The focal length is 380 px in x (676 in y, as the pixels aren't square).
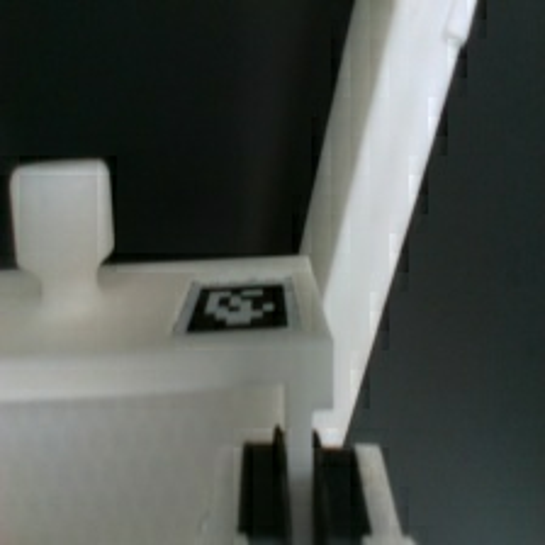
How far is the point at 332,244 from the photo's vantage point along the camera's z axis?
0.121 m

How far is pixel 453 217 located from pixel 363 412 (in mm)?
62

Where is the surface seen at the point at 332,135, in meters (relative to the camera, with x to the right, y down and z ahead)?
(0.019, -0.026, 0.133)

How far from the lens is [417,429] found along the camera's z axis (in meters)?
0.185

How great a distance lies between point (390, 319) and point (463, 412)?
5.3 centimetres

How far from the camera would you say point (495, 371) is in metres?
0.182

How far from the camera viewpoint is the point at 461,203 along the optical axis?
0.507ft

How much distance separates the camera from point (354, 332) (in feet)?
0.416

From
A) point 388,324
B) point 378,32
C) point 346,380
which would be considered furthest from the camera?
point 388,324

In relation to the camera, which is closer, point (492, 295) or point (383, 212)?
point (383, 212)

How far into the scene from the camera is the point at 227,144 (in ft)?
0.443

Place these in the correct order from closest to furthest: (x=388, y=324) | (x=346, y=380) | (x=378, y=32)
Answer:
(x=378, y=32), (x=346, y=380), (x=388, y=324)

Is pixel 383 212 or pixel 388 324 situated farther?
pixel 388 324

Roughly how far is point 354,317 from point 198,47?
7.1cm

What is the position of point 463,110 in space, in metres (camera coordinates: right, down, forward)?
(0.070, -0.033, 0.144)

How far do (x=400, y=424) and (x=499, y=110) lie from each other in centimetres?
8.8

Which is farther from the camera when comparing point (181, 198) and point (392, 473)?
point (392, 473)

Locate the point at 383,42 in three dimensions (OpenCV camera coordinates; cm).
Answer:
(2.9, -3.4, 10.5)

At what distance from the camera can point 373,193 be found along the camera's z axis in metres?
0.114

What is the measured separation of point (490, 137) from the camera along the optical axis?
149 mm

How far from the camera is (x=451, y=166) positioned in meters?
0.150

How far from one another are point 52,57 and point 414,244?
13.5cm

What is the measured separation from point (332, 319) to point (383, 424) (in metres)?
0.072
